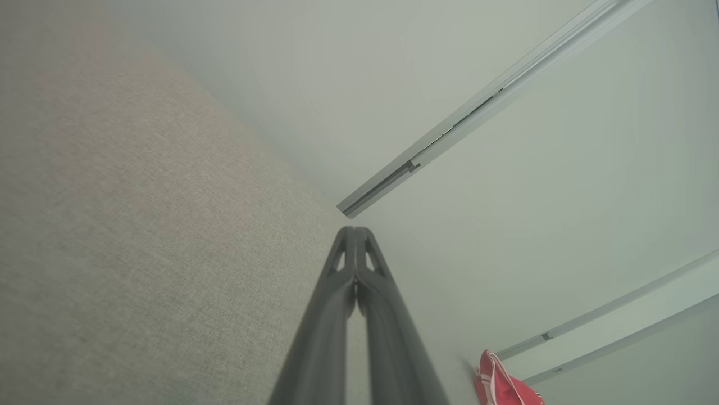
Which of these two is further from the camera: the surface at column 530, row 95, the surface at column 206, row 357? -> The surface at column 530, row 95.
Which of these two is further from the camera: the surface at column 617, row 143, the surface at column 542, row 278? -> The surface at column 542, row 278.
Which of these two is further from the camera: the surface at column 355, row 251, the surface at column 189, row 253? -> The surface at column 189, row 253.
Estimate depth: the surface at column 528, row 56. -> 0.644 m.
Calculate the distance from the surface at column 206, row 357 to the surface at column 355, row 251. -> 0.133 m.
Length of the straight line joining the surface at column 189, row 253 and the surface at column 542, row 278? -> 1.124 m.
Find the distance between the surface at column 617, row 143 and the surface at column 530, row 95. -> 0.327 m.
